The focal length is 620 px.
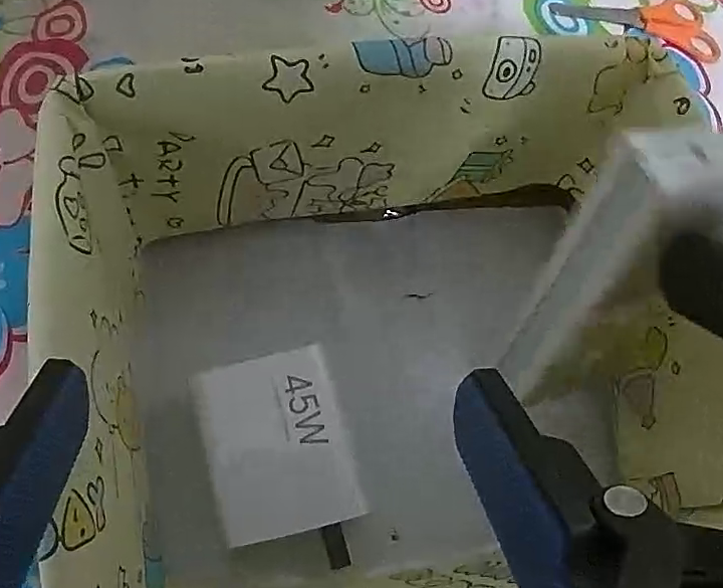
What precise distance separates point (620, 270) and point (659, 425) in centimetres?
9.3

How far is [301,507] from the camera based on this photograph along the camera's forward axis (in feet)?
0.58

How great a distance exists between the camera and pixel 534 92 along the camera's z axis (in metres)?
0.18

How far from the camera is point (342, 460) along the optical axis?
183 mm

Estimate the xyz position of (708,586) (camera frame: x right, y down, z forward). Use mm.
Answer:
(49, 41, 68)

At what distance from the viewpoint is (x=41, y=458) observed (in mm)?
84

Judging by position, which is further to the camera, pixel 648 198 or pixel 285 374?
pixel 285 374

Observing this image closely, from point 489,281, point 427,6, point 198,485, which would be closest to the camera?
point 198,485

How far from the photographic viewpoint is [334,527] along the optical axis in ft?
0.66

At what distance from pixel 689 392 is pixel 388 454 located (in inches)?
4.21

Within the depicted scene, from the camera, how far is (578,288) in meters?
0.15

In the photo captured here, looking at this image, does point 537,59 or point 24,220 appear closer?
point 537,59

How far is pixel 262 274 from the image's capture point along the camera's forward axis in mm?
224

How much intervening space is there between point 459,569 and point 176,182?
157mm

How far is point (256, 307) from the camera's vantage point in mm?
221

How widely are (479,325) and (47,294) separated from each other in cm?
16.1

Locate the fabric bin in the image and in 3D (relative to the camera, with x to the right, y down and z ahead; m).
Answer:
(99, 199), at (-0.070, -0.025, 0.154)

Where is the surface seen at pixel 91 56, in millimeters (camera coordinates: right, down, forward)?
(-124, -109, 251)
